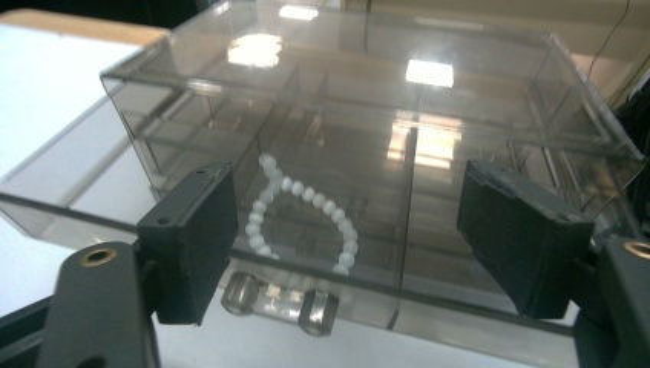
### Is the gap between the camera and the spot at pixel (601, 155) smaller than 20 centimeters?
yes

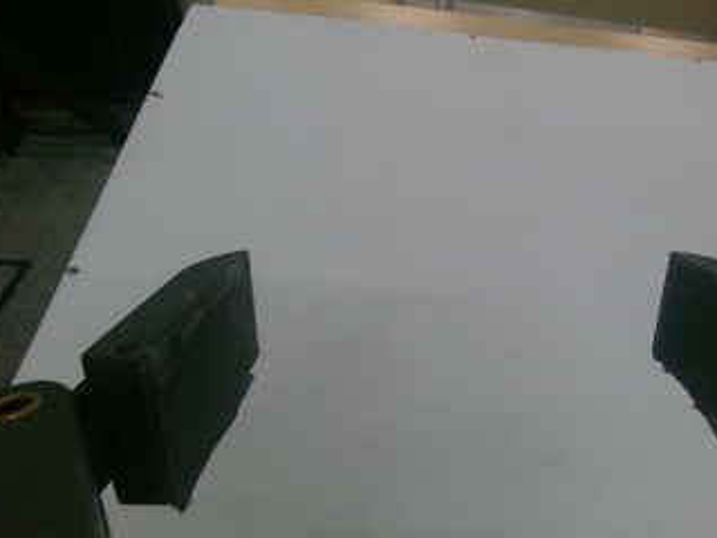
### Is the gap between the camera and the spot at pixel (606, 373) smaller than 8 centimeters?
no

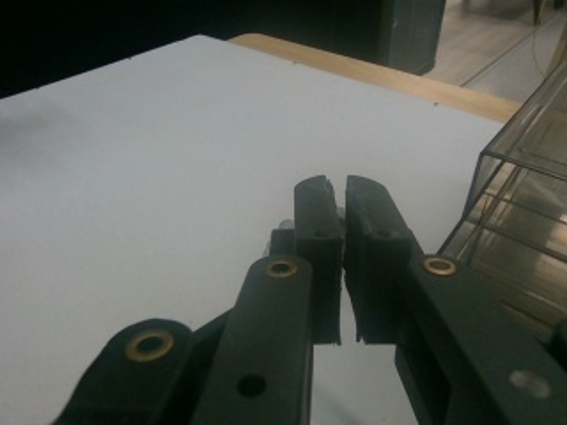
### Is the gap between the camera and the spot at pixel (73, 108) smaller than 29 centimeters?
no

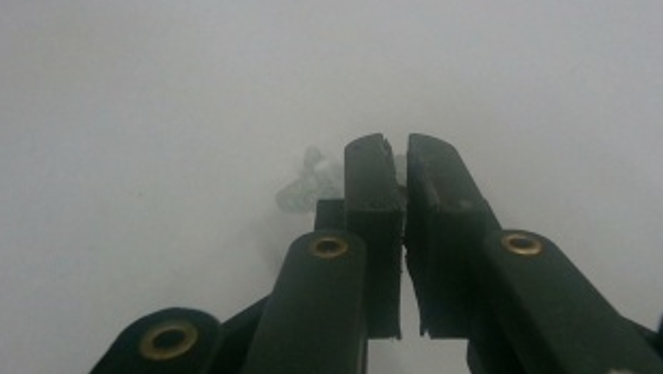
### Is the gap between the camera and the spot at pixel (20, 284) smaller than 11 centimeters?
no

